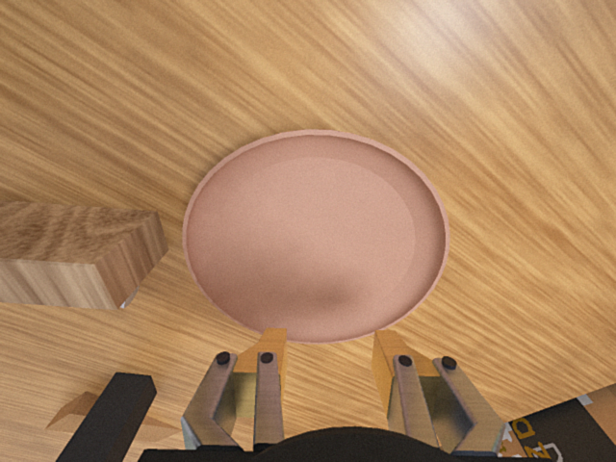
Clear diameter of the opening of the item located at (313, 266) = 5.0 inches
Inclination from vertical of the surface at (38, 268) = 88 degrees
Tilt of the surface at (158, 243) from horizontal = 90 degrees
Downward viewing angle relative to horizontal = 58 degrees
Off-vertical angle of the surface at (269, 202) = 90 degrees
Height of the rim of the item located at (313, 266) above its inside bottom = 0.4 inches
